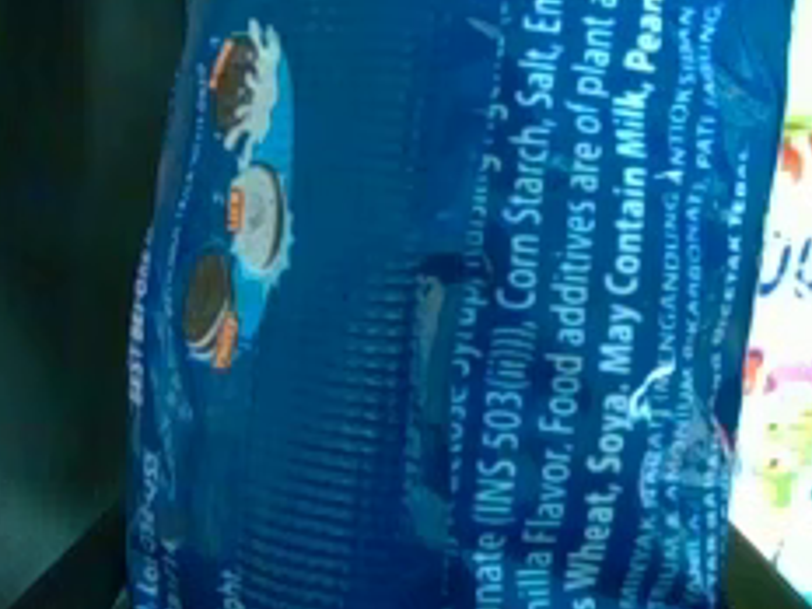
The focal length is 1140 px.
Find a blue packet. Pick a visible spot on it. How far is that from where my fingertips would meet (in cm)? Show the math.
Where the fingertips would meet: at (395, 560), depth ≈ 9.5 cm
Blue packet: at (481, 89), depth ≈ 6.5 cm
Forward = object depth - fingertip depth = 6.5 - 9.5 = -3.0 cm
Right of the fingertips ≈ 0.5 cm
Down from the fingertips ≈ -3.8 cm
Total distance = √(forward² + right² + down²) = √((-3.0)² + 0.5² + (-3.8)²) = 4.9 cm
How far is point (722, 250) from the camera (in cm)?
7.0
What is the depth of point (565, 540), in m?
0.07
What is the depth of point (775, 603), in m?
0.07
